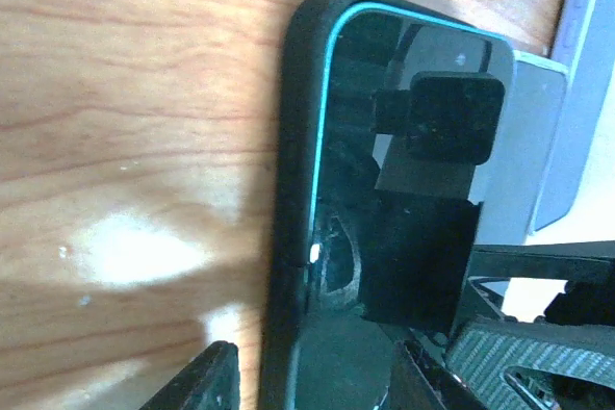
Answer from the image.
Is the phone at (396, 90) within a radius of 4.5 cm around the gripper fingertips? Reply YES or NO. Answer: NO
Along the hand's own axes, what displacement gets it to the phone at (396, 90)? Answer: right 1.9 cm / up 5.8 cm / forward 2.8 cm
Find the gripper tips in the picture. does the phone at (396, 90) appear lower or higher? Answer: higher
